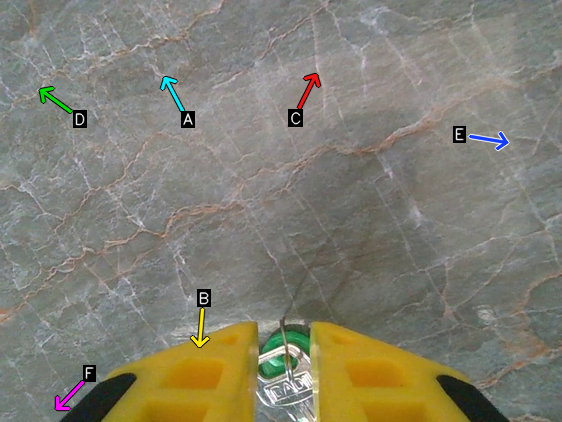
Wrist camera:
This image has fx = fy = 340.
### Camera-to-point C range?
9.7 cm

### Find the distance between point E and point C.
5.4 cm

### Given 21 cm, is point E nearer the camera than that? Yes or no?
Yes

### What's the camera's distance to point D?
11.7 cm

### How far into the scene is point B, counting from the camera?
7.6 cm

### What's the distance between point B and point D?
10.4 cm

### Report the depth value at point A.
10.6 cm

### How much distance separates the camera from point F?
14.0 cm

